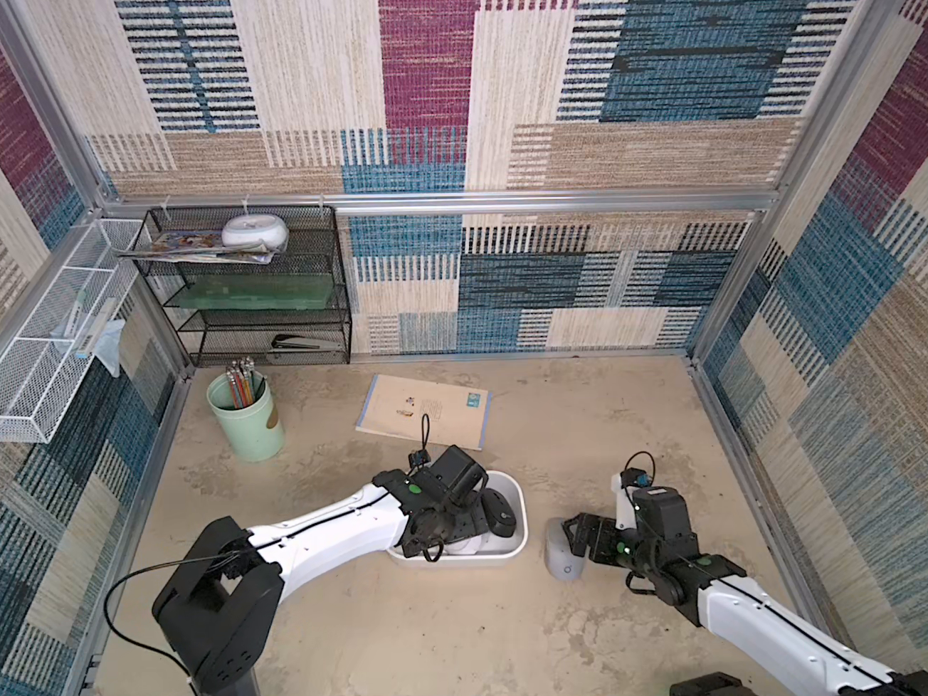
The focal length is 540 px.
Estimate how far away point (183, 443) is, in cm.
109.4
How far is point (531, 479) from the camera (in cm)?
103.2
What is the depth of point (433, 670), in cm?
82.0
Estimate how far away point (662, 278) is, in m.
1.117
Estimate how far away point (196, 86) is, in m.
0.813
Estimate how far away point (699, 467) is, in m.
1.041
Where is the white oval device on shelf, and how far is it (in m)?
(270, 231), 0.895 m
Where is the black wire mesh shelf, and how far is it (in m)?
(283, 313), 1.163 m
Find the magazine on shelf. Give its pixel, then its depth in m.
(196, 246), 0.934 m
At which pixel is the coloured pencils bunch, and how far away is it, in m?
(245, 385), 0.975 m
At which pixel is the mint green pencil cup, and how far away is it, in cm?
(255, 433), 100.8 cm
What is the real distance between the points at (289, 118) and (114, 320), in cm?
41.7
